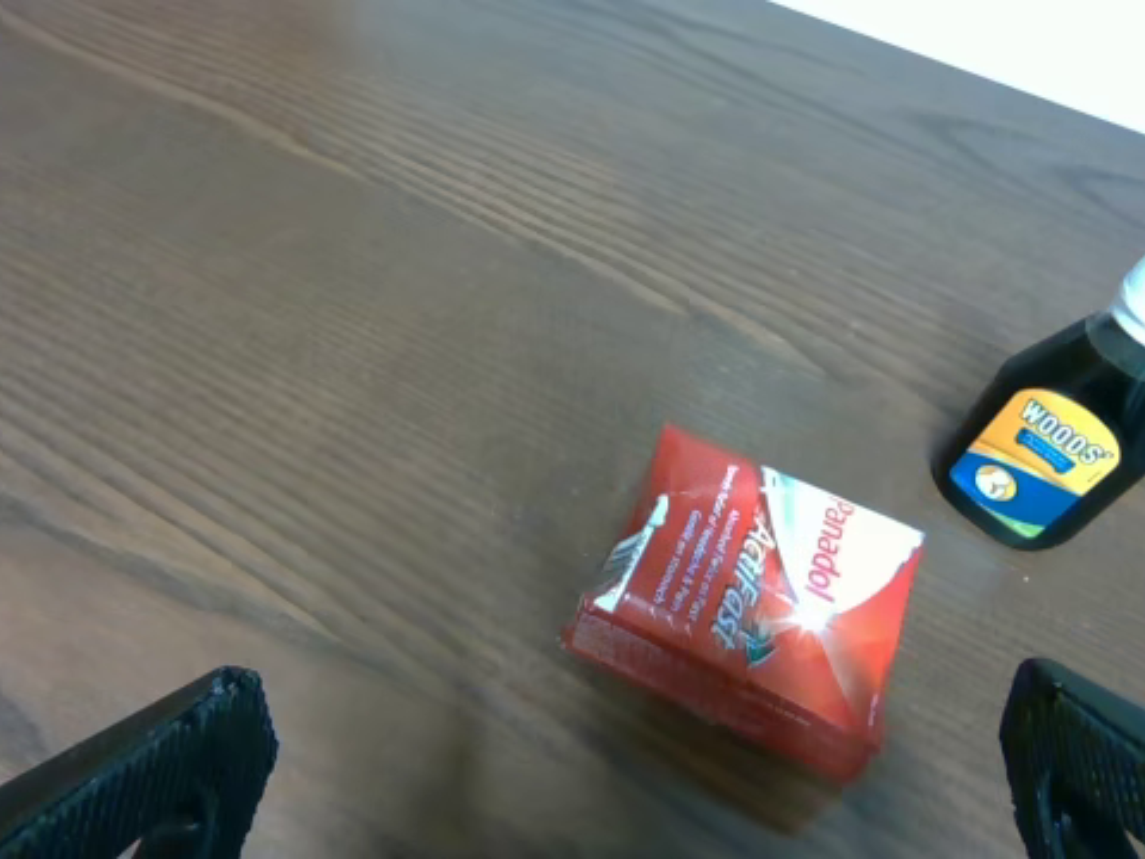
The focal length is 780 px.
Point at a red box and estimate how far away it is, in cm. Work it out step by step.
Pixel: (743, 616)
Opposite edges: (626, 537), (891, 662)
Apparent size = sqrt((891 - 626)**2 + (662 - 537)**2) = 293 px
Actual size ~ 7.8 cm
Distance = focal length * actual size / apparent size = 780 * 7.8 / 293 = 20.8 cm
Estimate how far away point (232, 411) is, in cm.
25.7
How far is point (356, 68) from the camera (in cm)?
40.3
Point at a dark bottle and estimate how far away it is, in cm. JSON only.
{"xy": [1060, 437], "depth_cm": 23.4}
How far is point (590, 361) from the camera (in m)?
0.297
